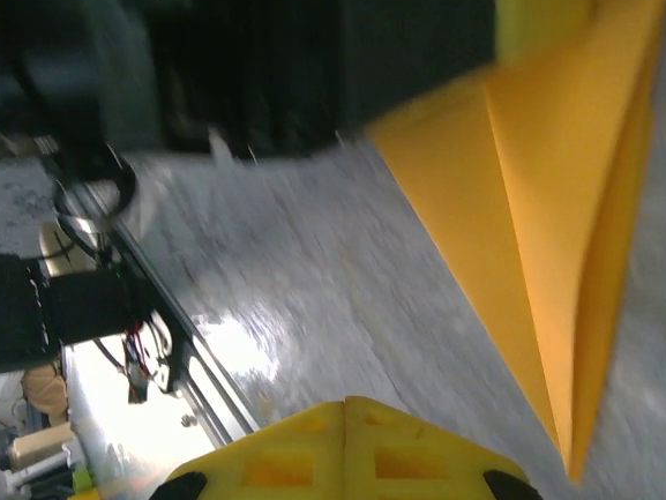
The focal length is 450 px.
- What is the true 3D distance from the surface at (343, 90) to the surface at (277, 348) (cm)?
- 17.6 centimetres.
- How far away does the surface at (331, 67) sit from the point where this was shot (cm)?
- 9.6 centimetres.
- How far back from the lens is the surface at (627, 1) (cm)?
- 10.4 centimetres.
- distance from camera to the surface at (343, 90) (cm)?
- 9.4 centimetres.
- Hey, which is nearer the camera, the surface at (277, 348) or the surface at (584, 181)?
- The surface at (584, 181).
